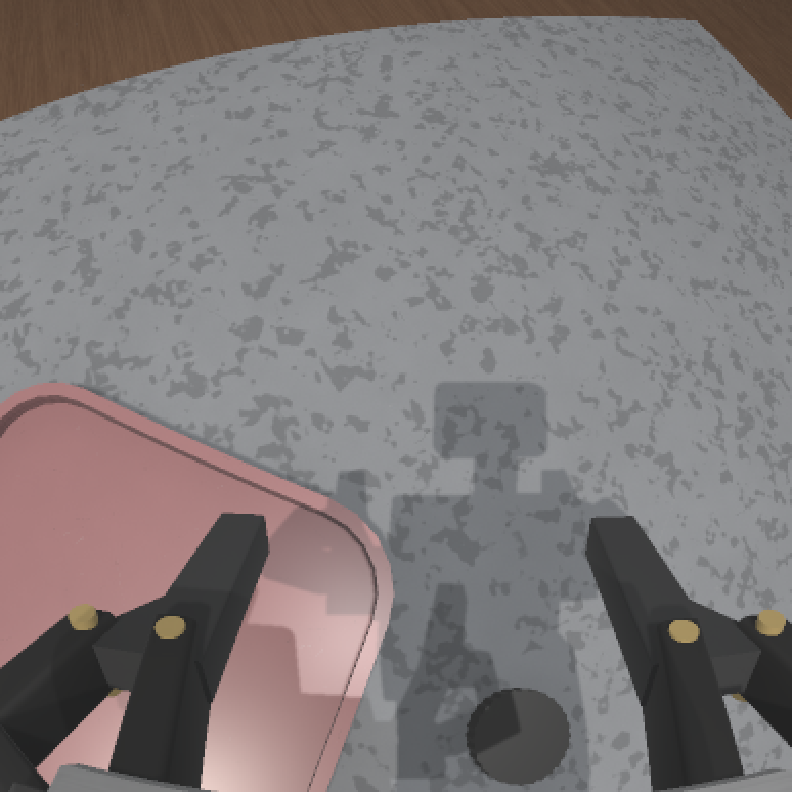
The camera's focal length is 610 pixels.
Across and up/down, how far is the cap at [518, 735] from where the TCP is pointing (cm)? Format: JSON Use signs: + is left and up. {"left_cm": -3.1, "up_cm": -11.4}
Across and up/down, how far is the tray at [117, 545] from where the TCP is pointing (cm)? Format: JSON Positive means left and up. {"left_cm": 11.5, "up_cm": -5.6}
Across and up/down, how far is the surface at [498, 688] from where the TCP is pointing (cm)? Format: JSON Count left and up as positive. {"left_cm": -2.5, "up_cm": -10.9}
Across and up/down, how far is the surface at [322, 604] from where the TCP is pointing (cm)? Format: JSON Positive means left and up. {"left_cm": 3.8, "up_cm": -7.7}
Ignoring left-right and up-down, how far ahead of the fingers along the tool axis is the cap at [518, 735] (cm)? Format: JSON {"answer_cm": 4.1}
How far forward, along the gripper's axis, is the tray at [117, 545] from the tips of the jaws (cm)? Format: JSON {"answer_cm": 7.1}
Lateral offset direction of the surface at [477, 508] relative to the TCP: left or right? Format: JSON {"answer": "right"}
